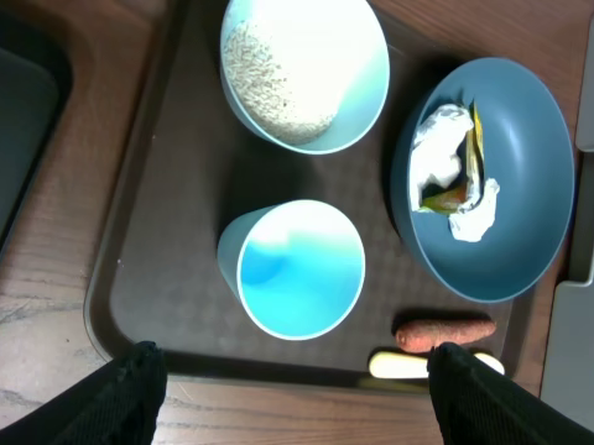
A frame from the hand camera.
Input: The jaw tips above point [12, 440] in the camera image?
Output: Yes.
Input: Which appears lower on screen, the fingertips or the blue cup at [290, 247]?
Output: The fingertips.
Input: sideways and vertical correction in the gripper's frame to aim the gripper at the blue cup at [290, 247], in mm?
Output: Left by 3 mm, down by 74 mm.
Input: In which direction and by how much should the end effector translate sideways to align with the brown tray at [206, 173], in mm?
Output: Left by 61 mm.
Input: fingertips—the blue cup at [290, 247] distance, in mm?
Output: 200 mm.
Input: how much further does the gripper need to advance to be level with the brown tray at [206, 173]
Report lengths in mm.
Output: 192 mm.
